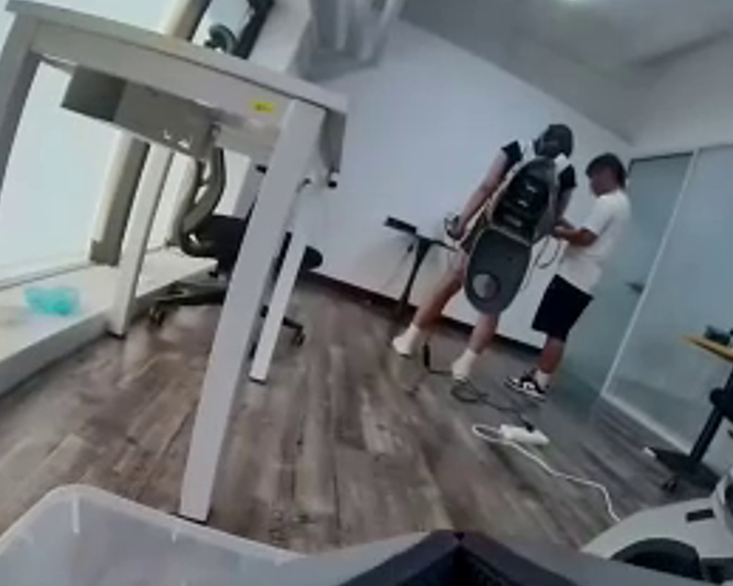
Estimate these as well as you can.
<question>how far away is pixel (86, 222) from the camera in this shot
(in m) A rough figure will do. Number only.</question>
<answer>1.8</answer>
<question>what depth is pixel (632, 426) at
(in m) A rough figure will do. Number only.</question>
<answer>2.6</answer>
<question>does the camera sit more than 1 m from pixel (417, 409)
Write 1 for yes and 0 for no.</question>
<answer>1</answer>
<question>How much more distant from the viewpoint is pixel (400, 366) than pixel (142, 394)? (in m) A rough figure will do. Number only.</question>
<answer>1.1</answer>
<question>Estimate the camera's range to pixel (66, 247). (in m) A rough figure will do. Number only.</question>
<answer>1.7</answer>
